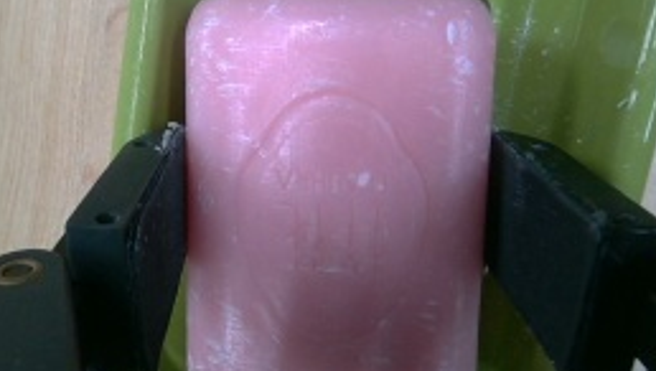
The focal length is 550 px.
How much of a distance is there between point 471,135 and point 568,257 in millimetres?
20

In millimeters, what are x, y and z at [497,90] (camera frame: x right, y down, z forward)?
(33, -19, 112)

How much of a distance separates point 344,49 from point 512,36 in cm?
5.4

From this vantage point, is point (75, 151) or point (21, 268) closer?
point (21, 268)

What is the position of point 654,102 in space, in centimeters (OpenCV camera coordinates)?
(5.3, -1.4, 9.4)

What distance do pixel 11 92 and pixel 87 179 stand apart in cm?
3.1

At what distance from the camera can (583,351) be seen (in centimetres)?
7.3

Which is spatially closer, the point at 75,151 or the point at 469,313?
the point at 469,313

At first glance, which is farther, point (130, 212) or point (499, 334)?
point (499, 334)

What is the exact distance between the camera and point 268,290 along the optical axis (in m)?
0.082

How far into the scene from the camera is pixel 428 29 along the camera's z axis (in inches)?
2.96

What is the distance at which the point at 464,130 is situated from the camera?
78 mm

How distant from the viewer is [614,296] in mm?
71

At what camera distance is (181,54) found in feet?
0.336

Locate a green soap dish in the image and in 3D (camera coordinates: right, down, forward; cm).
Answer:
[631, 11], at (5.0, -2.9, 9.5)

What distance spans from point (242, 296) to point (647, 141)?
0.232ft

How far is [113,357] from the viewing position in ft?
0.231

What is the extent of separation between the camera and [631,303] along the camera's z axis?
2.83 inches
